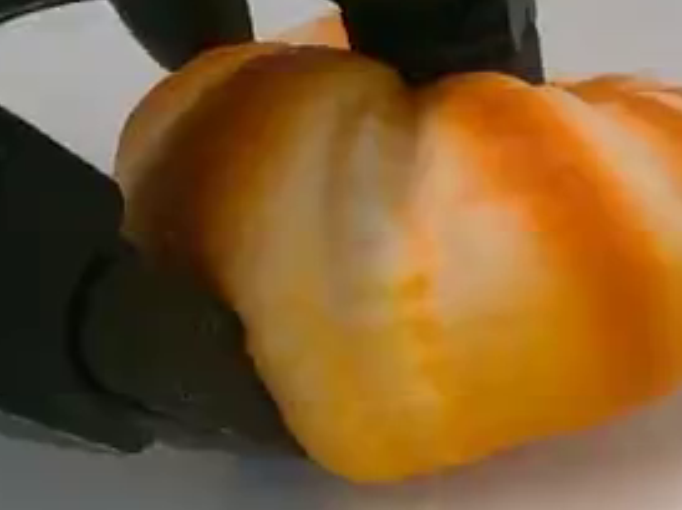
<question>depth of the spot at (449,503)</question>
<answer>15.3 cm</answer>
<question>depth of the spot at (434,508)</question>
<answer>15.3 cm</answer>
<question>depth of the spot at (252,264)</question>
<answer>11.7 cm</answer>
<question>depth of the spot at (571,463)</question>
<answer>15.4 cm</answer>
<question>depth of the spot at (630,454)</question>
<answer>15.4 cm</answer>
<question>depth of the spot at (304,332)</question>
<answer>11.8 cm</answer>
